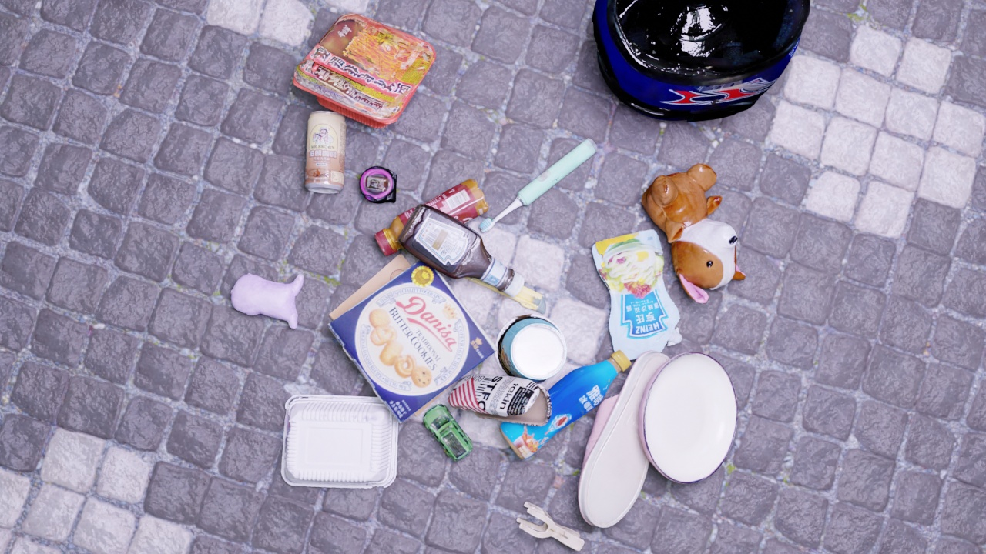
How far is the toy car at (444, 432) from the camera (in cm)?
106.7
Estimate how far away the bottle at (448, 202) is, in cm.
107.7
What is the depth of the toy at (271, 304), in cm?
107.2
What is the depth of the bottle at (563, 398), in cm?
105.8
